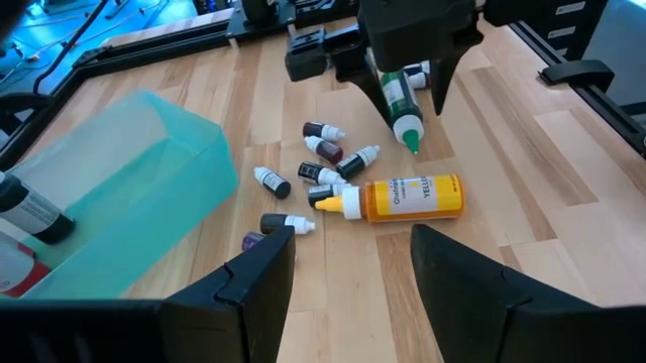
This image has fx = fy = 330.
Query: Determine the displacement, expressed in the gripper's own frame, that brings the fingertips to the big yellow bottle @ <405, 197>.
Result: 0.052 m right, 0.041 m down, 0.141 m forward
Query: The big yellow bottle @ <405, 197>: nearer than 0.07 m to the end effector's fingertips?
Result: No
